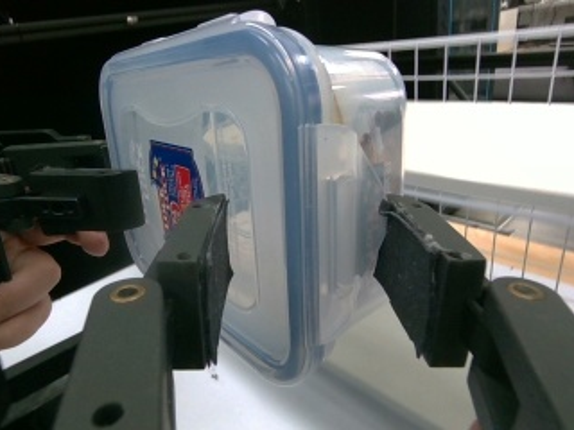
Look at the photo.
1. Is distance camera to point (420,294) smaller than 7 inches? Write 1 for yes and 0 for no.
1
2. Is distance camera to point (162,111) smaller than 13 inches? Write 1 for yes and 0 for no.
1
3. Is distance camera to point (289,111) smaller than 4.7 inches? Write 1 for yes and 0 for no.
1
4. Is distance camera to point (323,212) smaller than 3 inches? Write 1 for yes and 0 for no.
0
